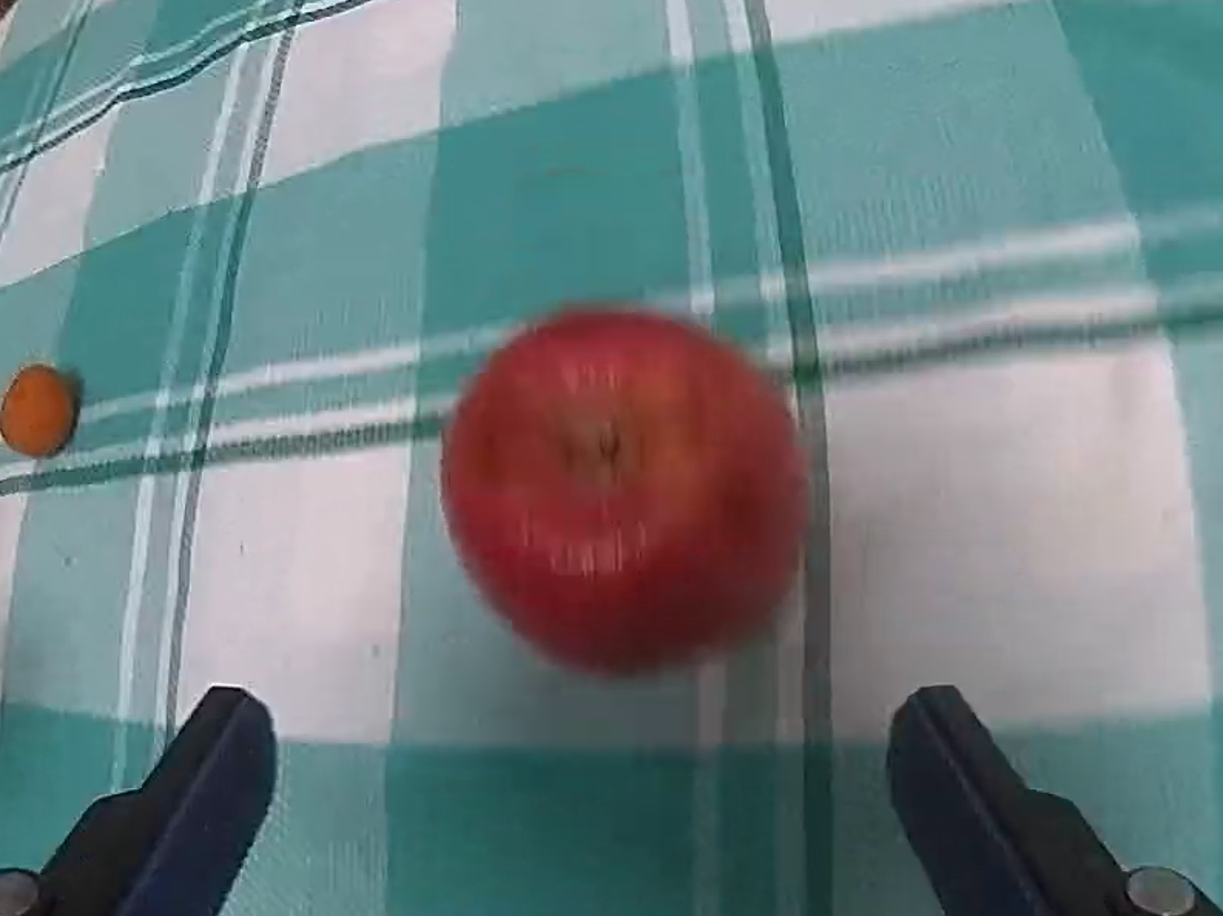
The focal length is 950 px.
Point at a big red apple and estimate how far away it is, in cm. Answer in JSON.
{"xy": [625, 489], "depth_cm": 15.3}
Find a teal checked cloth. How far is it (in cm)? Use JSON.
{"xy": [1071, 43], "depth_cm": 20.0}
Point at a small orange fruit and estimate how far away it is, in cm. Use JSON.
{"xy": [34, 420], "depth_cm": 29.1}
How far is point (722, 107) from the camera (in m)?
0.236
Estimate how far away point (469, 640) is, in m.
0.215
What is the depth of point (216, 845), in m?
0.093
